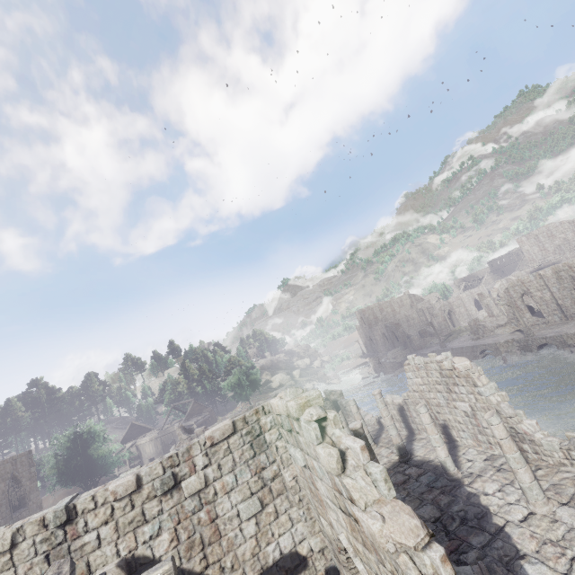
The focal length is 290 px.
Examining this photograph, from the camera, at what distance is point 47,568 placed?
644cm

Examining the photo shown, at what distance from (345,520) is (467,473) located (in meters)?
11.0

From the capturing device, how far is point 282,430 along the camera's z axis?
817 cm

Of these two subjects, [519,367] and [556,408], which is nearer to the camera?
[556,408]

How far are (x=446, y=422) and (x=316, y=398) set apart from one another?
13.5m

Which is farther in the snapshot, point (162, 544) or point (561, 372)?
point (561, 372)

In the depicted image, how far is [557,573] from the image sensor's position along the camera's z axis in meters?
7.77

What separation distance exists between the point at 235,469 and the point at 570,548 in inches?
388

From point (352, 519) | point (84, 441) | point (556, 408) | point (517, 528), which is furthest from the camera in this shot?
point (84, 441)

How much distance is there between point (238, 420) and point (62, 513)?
4.41 meters

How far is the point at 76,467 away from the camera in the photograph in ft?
114

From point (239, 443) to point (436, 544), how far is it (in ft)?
18.1

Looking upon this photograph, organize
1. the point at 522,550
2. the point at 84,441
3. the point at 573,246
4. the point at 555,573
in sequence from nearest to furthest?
the point at 555,573 < the point at 522,550 < the point at 84,441 < the point at 573,246

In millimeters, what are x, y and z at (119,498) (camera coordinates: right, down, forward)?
(-4132, 5196, 7090)

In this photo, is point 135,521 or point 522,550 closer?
point 135,521

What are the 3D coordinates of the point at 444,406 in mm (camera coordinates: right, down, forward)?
(8640, 6560, 15844)

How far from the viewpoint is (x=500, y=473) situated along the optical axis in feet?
40.1

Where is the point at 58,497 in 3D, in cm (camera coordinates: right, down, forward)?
(-3007, 2759, 3781)

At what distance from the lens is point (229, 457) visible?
812 centimetres

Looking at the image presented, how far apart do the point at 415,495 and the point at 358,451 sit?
36.2 ft

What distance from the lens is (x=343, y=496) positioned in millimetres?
5238

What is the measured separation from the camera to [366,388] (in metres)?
52.2

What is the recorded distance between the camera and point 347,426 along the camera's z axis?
22.6 meters
